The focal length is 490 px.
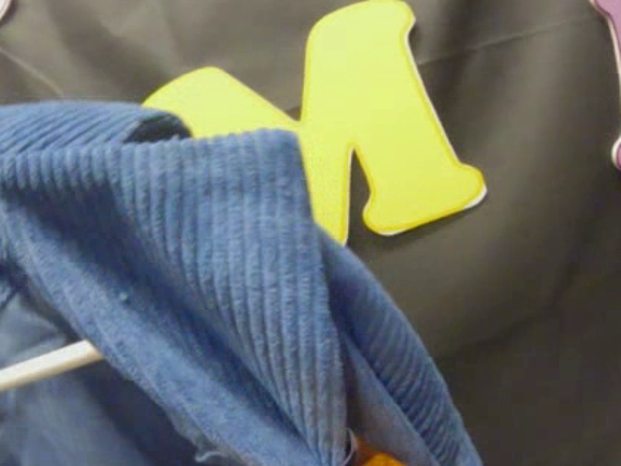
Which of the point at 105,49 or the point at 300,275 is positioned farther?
the point at 105,49

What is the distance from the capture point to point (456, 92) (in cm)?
48.6

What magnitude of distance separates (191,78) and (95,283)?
0.48m

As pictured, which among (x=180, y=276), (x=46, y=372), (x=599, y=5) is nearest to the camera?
(x=180, y=276)

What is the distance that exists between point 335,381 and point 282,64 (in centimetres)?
47.9

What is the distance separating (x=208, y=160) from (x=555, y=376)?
2.204 ft

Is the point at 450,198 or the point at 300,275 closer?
the point at 300,275

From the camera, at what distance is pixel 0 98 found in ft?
1.81

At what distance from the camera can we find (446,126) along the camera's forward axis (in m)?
0.49

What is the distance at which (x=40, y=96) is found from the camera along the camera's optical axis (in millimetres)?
544

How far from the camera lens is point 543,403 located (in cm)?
60.5

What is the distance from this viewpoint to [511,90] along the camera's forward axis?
0.48 m

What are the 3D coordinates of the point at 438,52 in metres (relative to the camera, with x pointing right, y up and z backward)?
(0.140, 0.231, -0.479)

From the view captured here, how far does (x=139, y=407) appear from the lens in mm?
154

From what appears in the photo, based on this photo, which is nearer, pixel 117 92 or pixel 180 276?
pixel 180 276

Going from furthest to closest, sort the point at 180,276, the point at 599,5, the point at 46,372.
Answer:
the point at 599,5 → the point at 46,372 → the point at 180,276

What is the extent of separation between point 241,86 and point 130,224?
0.46m

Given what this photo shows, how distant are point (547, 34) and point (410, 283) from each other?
383 millimetres

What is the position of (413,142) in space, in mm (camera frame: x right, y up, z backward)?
(111, 112, -494)

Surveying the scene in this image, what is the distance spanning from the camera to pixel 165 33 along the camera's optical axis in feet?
1.68

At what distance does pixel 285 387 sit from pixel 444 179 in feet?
1.47

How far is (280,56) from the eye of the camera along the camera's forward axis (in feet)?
1.64

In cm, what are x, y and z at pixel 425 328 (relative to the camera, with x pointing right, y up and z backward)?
(14.0, -13.1, -55.3)
